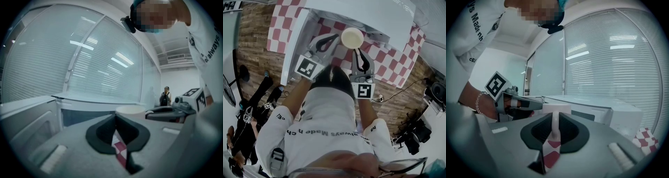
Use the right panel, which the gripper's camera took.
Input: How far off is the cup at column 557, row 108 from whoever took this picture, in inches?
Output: 4.4
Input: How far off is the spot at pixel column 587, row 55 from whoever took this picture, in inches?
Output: 19.5
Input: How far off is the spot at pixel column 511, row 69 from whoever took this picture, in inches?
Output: 70.1
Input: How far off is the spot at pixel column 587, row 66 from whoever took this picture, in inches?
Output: 19.6
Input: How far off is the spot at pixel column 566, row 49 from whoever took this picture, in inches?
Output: 27.5
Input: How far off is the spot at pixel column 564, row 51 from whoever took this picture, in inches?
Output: 27.9
